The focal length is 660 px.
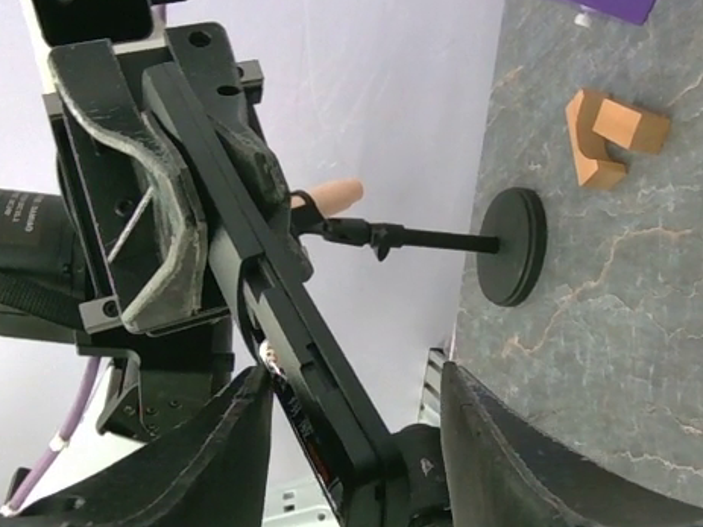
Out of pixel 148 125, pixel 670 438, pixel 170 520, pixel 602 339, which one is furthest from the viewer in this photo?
pixel 602 339

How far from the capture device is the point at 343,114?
2.470 ft

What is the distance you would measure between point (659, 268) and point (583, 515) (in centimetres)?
41.1

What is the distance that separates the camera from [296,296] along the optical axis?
0.420 feet

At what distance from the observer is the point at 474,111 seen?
785 millimetres

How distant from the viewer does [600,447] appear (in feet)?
1.542

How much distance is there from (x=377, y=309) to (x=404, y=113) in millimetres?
233

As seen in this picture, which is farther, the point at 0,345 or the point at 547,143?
the point at 0,345

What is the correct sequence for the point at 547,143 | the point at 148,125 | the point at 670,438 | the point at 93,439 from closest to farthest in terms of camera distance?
the point at 148,125, the point at 93,439, the point at 670,438, the point at 547,143

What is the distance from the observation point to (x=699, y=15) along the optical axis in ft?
1.406

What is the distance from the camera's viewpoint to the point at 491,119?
723mm

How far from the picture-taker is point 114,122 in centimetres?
19.8

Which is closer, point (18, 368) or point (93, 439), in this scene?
point (93, 439)

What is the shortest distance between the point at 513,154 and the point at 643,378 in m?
0.294

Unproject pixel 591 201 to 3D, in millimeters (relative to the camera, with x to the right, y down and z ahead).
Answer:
(191, -49, 521)

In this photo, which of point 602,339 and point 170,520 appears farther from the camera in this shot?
point 602,339

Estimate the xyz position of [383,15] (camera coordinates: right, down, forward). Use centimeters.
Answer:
(3.6, -27.5, 74.6)

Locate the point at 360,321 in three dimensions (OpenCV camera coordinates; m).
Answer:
(0.012, 0.071, 0.797)

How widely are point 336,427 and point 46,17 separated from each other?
8.27 inches

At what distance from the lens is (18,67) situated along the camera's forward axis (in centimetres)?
67.7

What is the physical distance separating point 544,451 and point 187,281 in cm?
11.5

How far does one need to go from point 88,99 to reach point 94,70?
0.015 meters

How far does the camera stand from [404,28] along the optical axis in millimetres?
753
